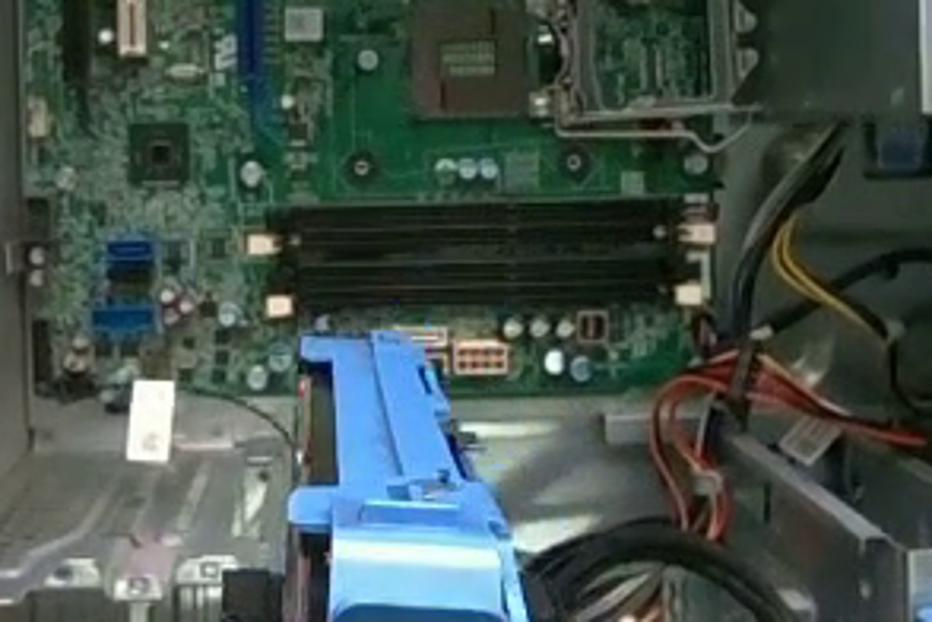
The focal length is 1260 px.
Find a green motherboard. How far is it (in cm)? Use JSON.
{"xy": [381, 49], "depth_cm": 44.4}
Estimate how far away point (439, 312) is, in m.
0.443
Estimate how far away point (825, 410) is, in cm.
40.1
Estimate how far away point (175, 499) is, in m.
0.380
